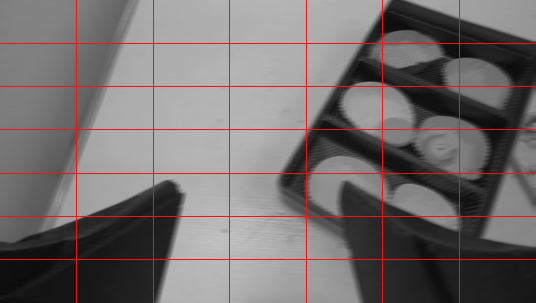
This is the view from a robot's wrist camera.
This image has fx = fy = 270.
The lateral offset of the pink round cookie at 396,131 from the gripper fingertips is 16.8 cm right.
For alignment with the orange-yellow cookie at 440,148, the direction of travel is right.
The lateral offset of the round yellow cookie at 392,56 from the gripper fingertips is 18.1 cm right.
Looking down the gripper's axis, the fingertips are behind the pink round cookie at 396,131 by 16.1 cm.
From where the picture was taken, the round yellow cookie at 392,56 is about 38.9 cm away.
